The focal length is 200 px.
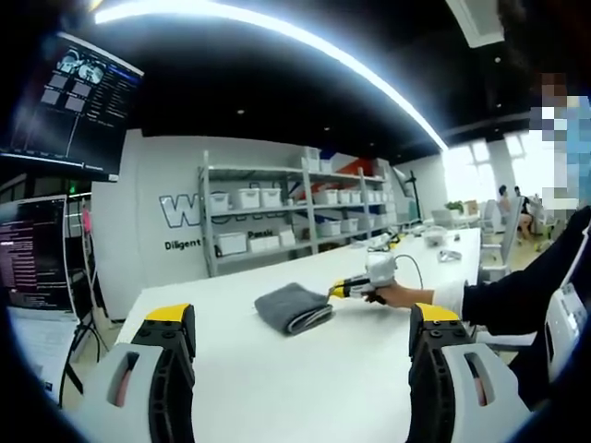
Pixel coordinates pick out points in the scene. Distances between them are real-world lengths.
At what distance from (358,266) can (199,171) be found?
8.619ft

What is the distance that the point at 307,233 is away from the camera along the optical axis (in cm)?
357.3

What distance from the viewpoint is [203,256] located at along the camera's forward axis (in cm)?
254.4

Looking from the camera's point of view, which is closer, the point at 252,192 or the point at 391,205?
the point at 252,192

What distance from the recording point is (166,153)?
2288 mm

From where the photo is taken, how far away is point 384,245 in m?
1.246

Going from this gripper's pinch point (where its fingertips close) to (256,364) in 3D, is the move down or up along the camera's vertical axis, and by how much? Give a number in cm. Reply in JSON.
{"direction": "down", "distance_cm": 23.8}

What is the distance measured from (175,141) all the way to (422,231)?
339.1 cm

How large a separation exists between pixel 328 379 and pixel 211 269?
2.622 metres

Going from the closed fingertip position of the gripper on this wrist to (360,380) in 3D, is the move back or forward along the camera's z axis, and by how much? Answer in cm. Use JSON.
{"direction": "forward", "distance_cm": 10.6}

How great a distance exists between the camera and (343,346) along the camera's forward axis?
34.3 cm

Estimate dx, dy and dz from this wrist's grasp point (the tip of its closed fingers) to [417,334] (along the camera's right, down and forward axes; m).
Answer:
(0.062, 0.007, -0.052)

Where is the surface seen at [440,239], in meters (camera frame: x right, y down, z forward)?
(0.924, 0.125, 1.027)

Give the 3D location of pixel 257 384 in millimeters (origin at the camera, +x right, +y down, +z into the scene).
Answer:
(-73, 286, 245)

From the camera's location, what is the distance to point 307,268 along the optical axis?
111.2 cm

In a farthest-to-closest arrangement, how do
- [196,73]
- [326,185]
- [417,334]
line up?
[326,185] → [196,73] → [417,334]

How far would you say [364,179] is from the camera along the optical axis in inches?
153.86

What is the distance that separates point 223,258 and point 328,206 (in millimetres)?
1874

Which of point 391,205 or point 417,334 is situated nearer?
point 417,334

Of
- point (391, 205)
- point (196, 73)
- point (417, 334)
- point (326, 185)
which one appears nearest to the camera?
point (417, 334)

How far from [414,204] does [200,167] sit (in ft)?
9.792

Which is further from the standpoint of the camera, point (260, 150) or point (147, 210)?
point (260, 150)

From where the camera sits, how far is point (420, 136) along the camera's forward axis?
3.894 metres

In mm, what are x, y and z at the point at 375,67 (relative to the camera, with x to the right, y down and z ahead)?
(1036, -2071, 1904)

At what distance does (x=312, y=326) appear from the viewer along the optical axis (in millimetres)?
452

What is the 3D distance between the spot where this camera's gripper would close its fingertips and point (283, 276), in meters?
0.900

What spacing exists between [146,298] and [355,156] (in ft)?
17.235
